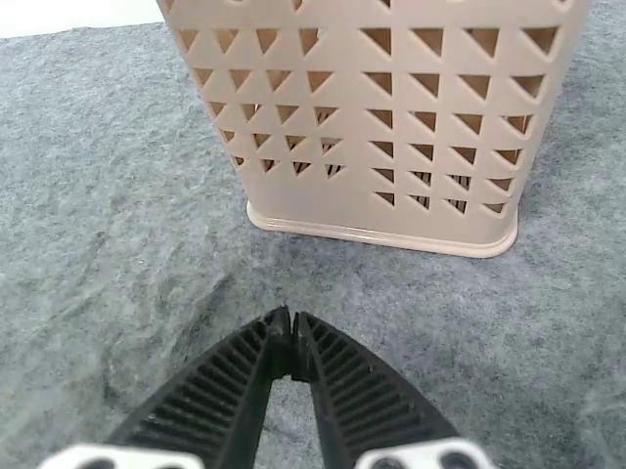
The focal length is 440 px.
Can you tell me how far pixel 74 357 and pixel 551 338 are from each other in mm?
211

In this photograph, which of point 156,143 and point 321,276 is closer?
point 321,276

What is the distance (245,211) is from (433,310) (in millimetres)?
115

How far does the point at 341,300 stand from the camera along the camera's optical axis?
0.206 metres

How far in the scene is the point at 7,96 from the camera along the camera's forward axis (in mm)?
340

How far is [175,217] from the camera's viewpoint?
0.249 metres

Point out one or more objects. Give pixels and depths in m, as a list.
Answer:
- basket (391, 116): 0.161 m

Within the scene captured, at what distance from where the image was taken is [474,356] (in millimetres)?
183

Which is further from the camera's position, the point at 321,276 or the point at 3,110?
the point at 3,110

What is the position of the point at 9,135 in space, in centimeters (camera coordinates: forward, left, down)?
(31.0, 22.0, -7.0)

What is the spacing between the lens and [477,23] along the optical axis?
0.127 metres

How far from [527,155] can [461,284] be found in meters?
0.066

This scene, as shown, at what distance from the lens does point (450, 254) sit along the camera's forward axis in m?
0.212

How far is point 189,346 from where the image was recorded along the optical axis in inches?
7.94

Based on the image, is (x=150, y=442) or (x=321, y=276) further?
(x=321, y=276)

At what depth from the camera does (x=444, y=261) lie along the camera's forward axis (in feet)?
0.692

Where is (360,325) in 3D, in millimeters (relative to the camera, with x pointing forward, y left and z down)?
(197, -17, 41)

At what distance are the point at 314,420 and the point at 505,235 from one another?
12.0cm
